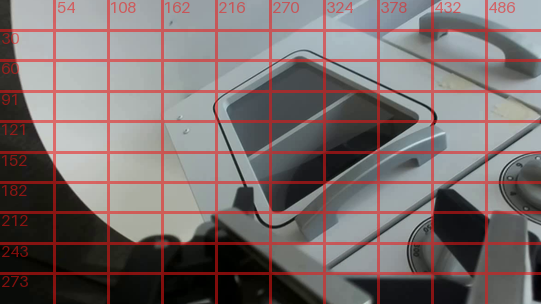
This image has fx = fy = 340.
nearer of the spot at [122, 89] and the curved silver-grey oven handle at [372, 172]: curved silver-grey oven handle at [372, 172]
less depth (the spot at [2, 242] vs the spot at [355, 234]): spot at [355, 234]
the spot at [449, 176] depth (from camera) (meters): 0.233
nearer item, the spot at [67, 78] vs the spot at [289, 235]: spot at [289, 235]
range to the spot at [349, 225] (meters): 0.236
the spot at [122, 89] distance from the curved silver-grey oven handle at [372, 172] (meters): 0.423
